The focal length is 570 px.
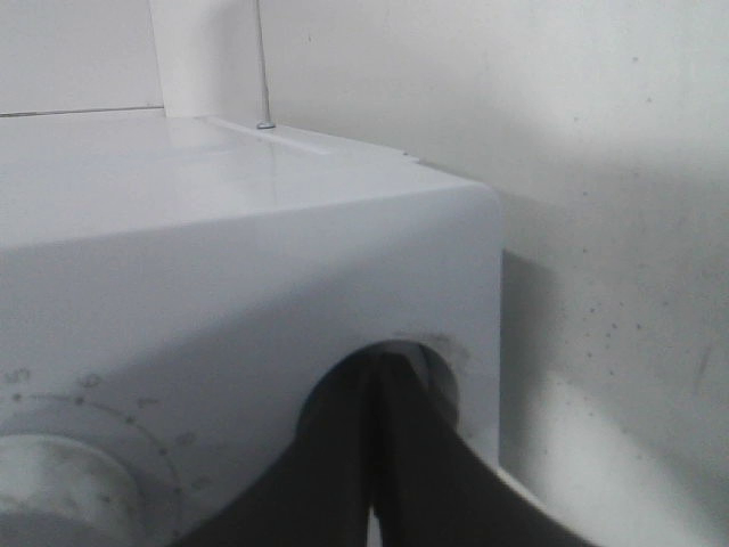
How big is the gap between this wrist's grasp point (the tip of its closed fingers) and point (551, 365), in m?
0.044

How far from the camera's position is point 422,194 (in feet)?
0.342

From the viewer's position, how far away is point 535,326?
0.134 meters

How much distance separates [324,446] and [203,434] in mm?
26

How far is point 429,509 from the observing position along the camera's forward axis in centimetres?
6.7

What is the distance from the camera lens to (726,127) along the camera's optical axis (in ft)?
0.277

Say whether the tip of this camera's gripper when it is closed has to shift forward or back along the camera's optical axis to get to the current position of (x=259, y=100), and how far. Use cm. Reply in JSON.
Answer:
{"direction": "forward", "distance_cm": 24.7}

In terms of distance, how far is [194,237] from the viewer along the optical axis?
8.9cm

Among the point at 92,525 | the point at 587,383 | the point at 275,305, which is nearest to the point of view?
the point at 92,525

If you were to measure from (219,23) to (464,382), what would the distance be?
40.2 centimetres

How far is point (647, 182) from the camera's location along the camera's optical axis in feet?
0.325

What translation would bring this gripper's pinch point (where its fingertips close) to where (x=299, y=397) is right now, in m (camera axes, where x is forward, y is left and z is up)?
(-0.018, 0.012, 0.005)

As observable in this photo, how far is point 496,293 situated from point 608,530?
0.187ft

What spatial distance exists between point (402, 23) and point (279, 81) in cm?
15.5

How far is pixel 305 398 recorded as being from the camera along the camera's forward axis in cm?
10.3

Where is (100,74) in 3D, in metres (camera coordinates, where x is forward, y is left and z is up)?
(0.778, 0.358, 0.241)

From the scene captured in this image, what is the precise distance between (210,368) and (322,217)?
0.103ft

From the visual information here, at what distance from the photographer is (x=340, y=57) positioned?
0.736ft

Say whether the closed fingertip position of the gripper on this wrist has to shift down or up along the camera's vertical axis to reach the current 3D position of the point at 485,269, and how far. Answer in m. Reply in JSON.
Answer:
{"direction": "up", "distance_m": 0.028}

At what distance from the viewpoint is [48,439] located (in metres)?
0.086

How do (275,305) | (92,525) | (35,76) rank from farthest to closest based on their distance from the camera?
(35,76)
(275,305)
(92,525)

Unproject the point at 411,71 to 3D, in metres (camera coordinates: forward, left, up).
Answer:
(0.172, -0.014, 0.054)

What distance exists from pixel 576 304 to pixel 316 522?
0.255 ft

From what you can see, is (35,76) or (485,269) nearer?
(485,269)

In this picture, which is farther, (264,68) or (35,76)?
(35,76)

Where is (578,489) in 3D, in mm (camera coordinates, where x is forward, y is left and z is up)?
(129, -48, -53)

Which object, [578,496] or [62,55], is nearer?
[578,496]
